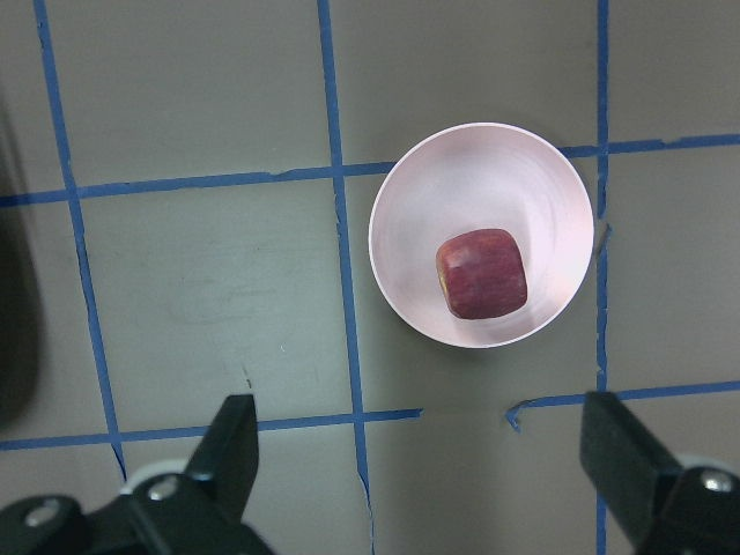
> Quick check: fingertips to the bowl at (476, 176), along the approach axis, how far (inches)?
That'd be 13.5 in.
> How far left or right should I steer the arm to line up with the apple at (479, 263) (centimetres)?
For the apple at (479, 263): 6.1 cm right.
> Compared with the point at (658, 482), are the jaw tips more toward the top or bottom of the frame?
The jaw tips are nearer the top of the frame than the point at (658, 482).
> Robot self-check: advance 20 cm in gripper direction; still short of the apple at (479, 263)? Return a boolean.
true
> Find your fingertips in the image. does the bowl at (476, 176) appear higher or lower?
The bowl at (476, 176) is higher in the image.
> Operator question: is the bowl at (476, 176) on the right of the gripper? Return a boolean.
true
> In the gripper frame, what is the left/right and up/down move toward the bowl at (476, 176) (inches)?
Shift 2.7 in right and 2.3 in up.
